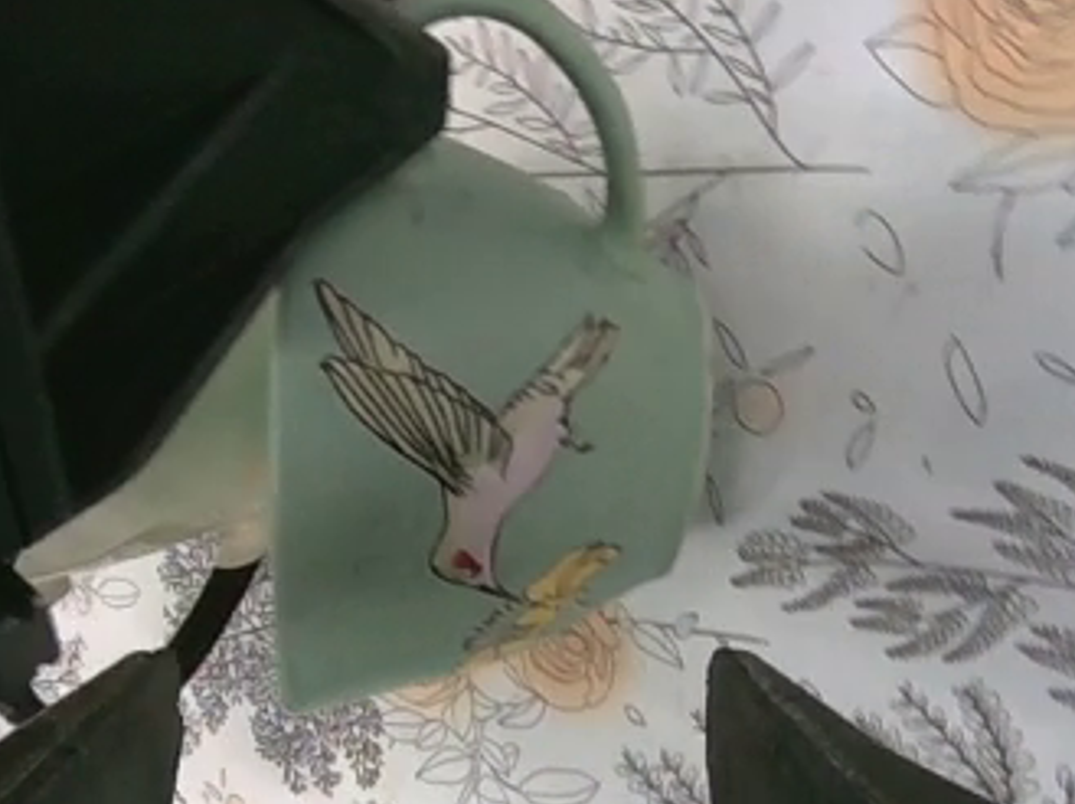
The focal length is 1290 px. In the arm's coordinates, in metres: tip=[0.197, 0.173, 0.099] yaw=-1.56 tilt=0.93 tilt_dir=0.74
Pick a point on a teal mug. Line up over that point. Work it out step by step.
Teal mug: pixel (468, 446)
Spot straight below the gripper: (803, 533)
Offset right in the image ≈ -0.011 m
Offset up in the image ≈ 0.023 m
Image right, in the arm's axes = (cos(yaw), sin(yaw)) = (cos(-1.56), sin(-1.56)) = (0.011, -1.000)
Image up, in the arm's axes = (-sin(yaw), cos(yaw)) = (1.000, 0.011)
Move = offset right × image right + offset up × image up = -0.011 × (0.011, -1.000) + 0.023 × (1.000, 0.011) = (0.023, 0.011) m
Target = tip + move = (0.197, 0.173) + (0.023, 0.011) = (0.220, 0.184) m
Distance to move = √(0.023² + 0.011²) = 0.025 m
Lined up before the move (within 0.02 m)? 0.025 ≥ 0.02, so no
